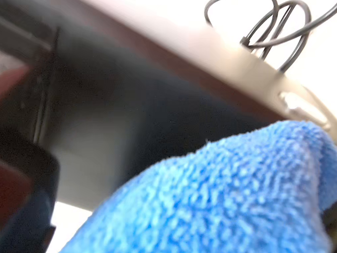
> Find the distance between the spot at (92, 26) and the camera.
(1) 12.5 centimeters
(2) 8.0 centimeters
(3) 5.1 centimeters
(2) 8.0 centimeters
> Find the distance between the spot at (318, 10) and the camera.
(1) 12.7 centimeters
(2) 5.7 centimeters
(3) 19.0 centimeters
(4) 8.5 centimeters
(3) 19.0 centimeters
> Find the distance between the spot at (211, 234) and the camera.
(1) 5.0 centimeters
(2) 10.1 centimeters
(1) 5.0 centimeters
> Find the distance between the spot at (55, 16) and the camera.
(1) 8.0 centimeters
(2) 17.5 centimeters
(1) 8.0 centimeters
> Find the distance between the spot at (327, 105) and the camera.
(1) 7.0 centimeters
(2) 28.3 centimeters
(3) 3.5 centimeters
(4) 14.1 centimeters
(4) 14.1 centimeters
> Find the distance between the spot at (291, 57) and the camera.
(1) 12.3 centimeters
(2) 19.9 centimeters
(2) 19.9 centimeters
